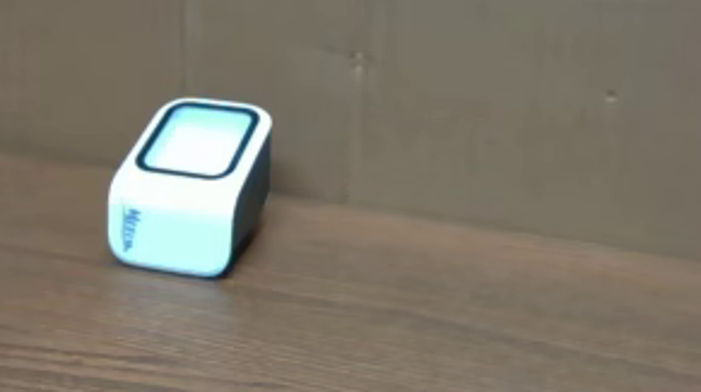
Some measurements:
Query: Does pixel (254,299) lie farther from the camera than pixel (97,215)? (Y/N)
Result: N.
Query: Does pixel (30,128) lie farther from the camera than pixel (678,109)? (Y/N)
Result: Y.
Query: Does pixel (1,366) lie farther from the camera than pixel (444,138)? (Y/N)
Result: N.
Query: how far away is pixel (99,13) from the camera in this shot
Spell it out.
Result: Six hundred eighty-five millimetres.
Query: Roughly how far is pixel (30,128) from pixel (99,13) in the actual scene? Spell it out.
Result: One hundred forty-three millimetres.
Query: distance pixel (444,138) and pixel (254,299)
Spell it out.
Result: Two hundred twenty-two millimetres.
